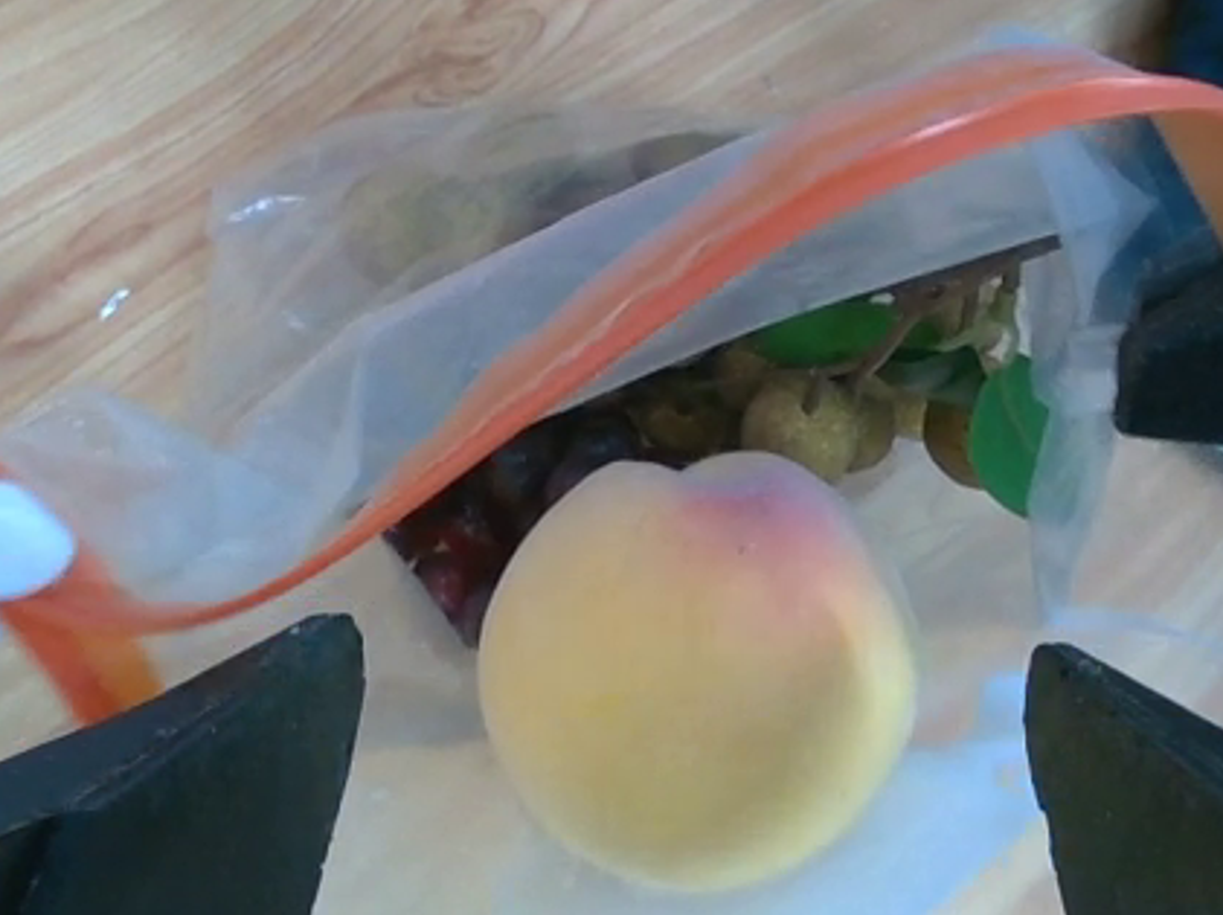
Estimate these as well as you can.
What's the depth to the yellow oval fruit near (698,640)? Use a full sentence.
From the viewpoint of this photo, the yellow oval fruit near (698,640) is 17.6 cm away.

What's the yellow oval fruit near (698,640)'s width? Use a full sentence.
The estimated width of the yellow oval fruit near (698,640) is 7.2 cm.

